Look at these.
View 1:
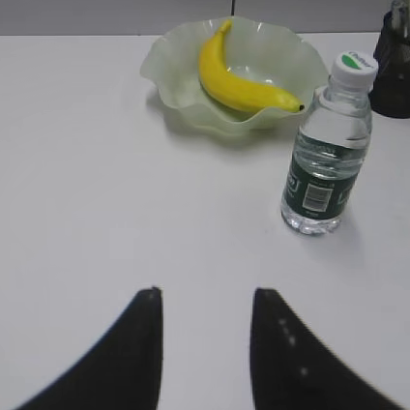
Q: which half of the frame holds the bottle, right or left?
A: right
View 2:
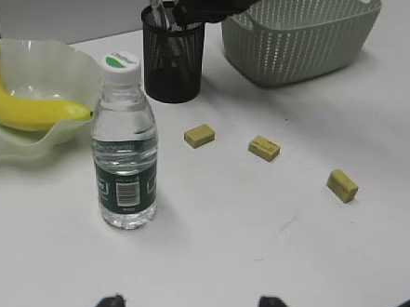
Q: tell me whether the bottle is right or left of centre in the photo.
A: left
